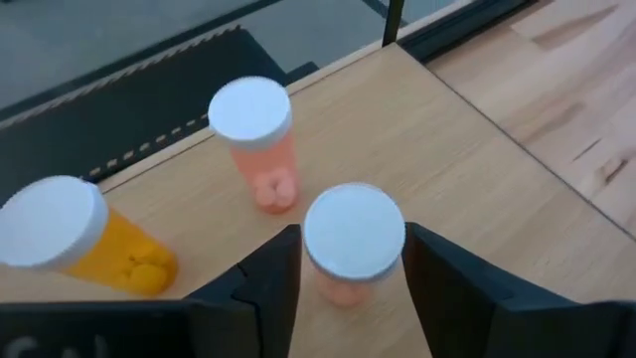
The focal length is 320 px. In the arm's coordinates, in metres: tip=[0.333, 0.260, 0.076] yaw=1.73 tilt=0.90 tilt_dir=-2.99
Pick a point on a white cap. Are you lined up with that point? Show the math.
White cap: pixel (355, 234)
Spot straight below the gripper: (351, 238)
Gap right in the image ≈ -0.001 m
Gap up in the image ≈ -0.009 m
Image right, in the arm's axes = (cos(yaw), sin(yaw)) = (cos(1.73), sin(1.73)) = (-0.159, 0.987)
Image up, in the arm's axes = (-sin(yaw), cos(yaw)) = (-0.987, -0.159)
Move = gap right × image right + gap up × image up = -0.001 × (-0.159, 0.987) + (-0.009) × (-0.987, -0.159) = (0.009, 0.000) m
New position = tip + move = (0.333, 0.260) + (0.009, 0.000) = (0.342, 0.260) m
Distance to move = √(0.009² + 0.000²) = 0.009 m
Lined up (within 0.02 m)? 0.009 < 0.02, so yes
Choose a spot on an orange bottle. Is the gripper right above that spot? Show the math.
Orange bottle: pixel (89, 244)
Spot straight below the gripper: (351, 238)
Gap right in the image ≈ -0.072 m
Gap up in the image ≈ -0.010 m
Image right, in the arm's axes = (cos(yaw), sin(yaw)) = (cos(1.73), sin(1.73)) = (-0.159, 0.987)
Image up, in the arm's axes = (-sin(yaw), cos(yaw)) = (-0.987, -0.159)
Move = gap right × image right + gap up × image up = -0.072 × (-0.159, 0.987) + (-0.010) × (-0.987, -0.159) = (0.021, -0.069) m
New position = tip + move = (0.333, 0.260) + (0.021, -0.069) = (0.354, 0.191) m
Distance to move = √(0.021² + (-0.069)²) = 0.072 m
Lined up (within 0.02 m)? 0.072 ≥ 0.02, so no
